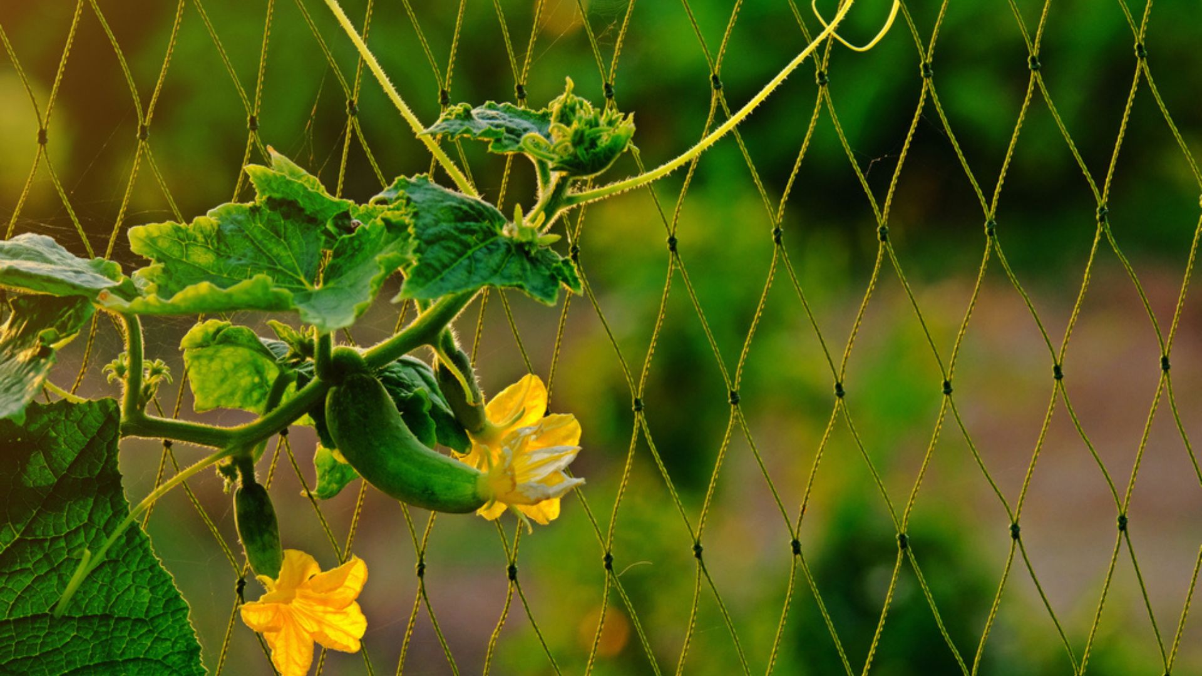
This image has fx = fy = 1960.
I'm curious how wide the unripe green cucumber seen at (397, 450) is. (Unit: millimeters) 17mm
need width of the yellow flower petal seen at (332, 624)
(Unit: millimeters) 11mm
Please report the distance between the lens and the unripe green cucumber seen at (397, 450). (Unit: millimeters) 509mm
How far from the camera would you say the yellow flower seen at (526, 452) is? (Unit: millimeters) 525mm
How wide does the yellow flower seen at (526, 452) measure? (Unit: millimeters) 38mm
